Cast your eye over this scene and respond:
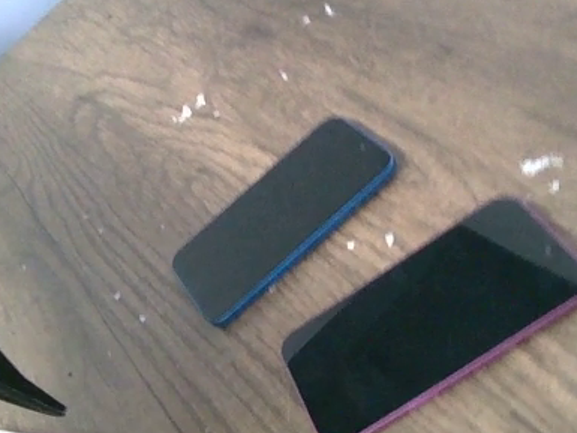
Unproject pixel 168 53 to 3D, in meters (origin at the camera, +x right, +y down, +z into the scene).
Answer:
(-0.109, -0.147, 0.545)

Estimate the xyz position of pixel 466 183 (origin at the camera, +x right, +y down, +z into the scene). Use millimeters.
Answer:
(99, -18, 328)

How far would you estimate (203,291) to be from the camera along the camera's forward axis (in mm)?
355

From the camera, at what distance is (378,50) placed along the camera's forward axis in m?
0.42

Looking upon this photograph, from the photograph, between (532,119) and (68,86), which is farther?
(68,86)

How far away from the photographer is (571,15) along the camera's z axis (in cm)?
36.7

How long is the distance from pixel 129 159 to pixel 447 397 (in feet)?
1.05

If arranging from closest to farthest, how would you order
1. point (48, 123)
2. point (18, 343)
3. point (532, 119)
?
point (532, 119), point (18, 343), point (48, 123)

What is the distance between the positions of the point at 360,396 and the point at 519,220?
0.383 feet

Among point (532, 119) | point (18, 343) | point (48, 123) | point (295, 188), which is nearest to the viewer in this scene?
point (532, 119)

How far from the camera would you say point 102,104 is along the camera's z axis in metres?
0.54

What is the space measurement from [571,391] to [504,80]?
0.20 metres

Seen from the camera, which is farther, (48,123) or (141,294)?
(48,123)

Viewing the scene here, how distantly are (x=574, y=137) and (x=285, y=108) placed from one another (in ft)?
0.64

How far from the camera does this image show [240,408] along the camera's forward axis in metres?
0.31

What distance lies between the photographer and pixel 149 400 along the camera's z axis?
0.33 meters

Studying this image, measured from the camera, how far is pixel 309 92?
0.43 meters

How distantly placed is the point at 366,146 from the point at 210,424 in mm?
187

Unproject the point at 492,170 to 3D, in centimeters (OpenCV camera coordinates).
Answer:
(11.3, -2.5, 32.6)

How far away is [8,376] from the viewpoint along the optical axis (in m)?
0.27

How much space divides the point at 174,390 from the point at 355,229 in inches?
5.51

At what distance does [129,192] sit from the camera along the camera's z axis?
1.484 ft

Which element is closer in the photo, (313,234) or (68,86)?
(313,234)
